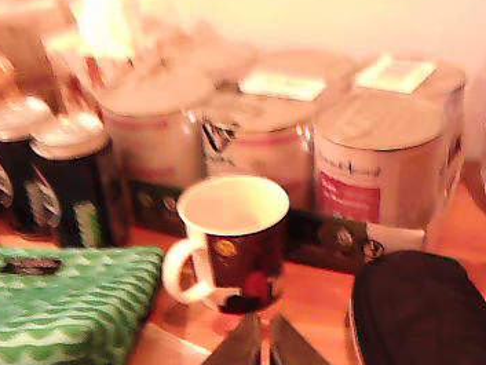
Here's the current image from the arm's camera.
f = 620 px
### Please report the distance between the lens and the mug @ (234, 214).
approximately 49.5cm

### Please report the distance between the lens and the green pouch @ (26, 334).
approximately 39.3cm

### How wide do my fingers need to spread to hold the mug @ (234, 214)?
approximately 7.4cm

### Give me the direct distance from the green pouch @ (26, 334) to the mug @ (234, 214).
approximately 17.9cm

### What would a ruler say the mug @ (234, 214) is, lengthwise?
approximately 10.6cm

